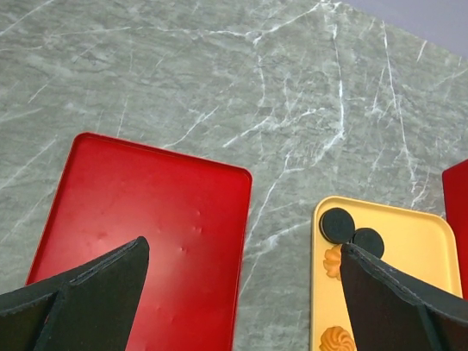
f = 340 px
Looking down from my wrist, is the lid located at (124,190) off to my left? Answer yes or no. yes
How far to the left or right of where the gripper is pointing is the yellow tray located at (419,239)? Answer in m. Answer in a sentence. The horizontal offset in the image from the tool tip to the yellow tray is 0.229 m right.
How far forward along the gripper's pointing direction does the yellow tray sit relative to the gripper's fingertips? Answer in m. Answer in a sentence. Ignoring sideways offset, the yellow tray is ahead of the fingertips along the approach axis by 0.185 m.
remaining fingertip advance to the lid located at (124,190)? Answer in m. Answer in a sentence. Measured along the approach axis, the fingertips are short of the lid located at (124,190) by 0.165 m.
